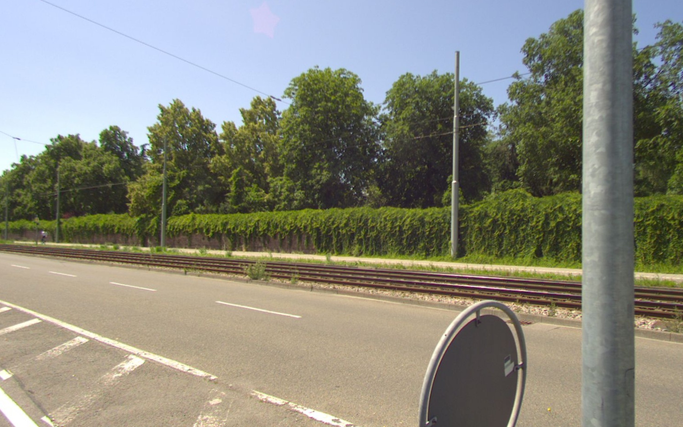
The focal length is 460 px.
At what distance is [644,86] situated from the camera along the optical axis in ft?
4.92

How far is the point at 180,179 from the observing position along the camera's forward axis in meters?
47.4

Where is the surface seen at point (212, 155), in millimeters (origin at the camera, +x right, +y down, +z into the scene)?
(-14039, -6136, 51702)

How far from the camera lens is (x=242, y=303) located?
1029cm

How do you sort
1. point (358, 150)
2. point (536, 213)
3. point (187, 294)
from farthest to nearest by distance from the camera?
point (358, 150), point (536, 213), point (187, 294)

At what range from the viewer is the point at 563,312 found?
854cm

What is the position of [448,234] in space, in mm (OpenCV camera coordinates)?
(5564, 1053, 23695)

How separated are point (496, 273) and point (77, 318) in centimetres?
1333

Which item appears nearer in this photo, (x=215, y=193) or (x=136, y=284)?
(x=136, y=284)

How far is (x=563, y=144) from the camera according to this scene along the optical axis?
2537cm

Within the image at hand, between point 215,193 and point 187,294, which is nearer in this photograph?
point 187,294

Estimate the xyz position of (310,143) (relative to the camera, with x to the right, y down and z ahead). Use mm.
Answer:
(-2453, -5418, 37116)

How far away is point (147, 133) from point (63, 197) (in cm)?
3378

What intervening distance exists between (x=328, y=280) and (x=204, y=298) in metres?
6.01

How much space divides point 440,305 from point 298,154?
2673cm

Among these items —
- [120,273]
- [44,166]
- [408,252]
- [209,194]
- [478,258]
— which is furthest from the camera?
[44,166]

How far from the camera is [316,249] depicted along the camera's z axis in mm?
30535

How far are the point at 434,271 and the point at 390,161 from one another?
16.5 metres

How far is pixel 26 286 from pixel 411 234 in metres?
17.2

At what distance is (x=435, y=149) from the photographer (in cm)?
3341

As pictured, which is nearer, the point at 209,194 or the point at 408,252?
the point at 408,252

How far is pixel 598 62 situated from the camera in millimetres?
1546

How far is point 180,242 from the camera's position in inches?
1717
